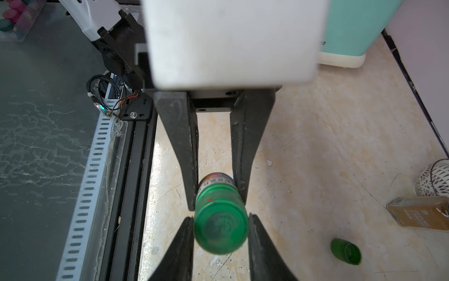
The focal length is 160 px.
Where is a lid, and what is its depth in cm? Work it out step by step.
Location: (221, 229)
Edge pixels: (219, 199), (222, 254)
Size in pixels = √((222 - 219)² + (254 - 199)²) = 55 px
Physical size ≈ 3.3 cm
Distance from the camera = focal length · physical size / size in pixels = 160 · 3.3 / 55 = 9.6 cm
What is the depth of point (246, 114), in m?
0.096
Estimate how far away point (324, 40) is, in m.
0.388
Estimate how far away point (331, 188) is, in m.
0.340
